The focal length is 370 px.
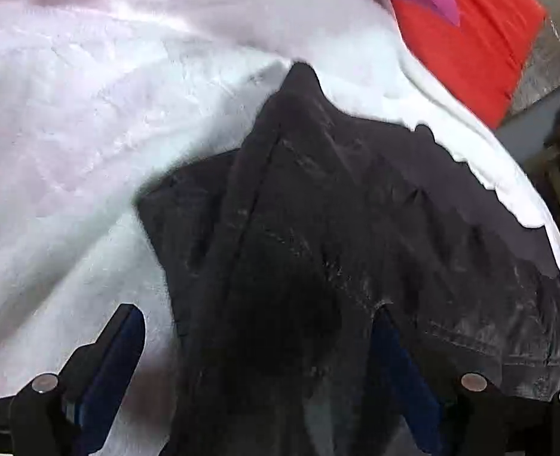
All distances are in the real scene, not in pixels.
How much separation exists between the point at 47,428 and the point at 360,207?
6.21 inches

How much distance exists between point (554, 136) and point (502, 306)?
1.026 meters

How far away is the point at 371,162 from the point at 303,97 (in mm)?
59

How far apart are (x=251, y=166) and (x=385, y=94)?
25.0 cm

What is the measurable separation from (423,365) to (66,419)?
0.082 meters

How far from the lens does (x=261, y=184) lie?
164 millimetres

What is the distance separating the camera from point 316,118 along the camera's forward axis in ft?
0.695

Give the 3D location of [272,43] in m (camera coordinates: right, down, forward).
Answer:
(-0.005, -0.153, 0.278)

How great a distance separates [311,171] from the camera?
18.0 centimetres

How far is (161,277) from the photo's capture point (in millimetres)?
154

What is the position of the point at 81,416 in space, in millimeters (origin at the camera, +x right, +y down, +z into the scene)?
(-41, 40, 61)

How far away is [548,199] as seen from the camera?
3.104 feet

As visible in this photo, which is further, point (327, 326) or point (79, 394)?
point (327, 326)

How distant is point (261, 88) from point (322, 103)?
1.90 inches

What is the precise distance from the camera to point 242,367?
0.118 metres

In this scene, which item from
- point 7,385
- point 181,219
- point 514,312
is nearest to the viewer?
point 7,385

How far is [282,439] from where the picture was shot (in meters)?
0.106

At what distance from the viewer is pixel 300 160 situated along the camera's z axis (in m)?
0.182

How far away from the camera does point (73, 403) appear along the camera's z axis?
62 millimetres

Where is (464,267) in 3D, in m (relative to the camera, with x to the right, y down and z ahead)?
(0.106, 0.023, 0.191)

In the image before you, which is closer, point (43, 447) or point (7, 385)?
point (43, 447)

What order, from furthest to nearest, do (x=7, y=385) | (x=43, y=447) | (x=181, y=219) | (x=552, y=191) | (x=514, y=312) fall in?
(x=552, y=191) > (x=514, y=312) > (x=181, y=219) > (x=7, y=385) > (x=43, y=447)

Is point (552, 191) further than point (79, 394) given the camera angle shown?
Yes
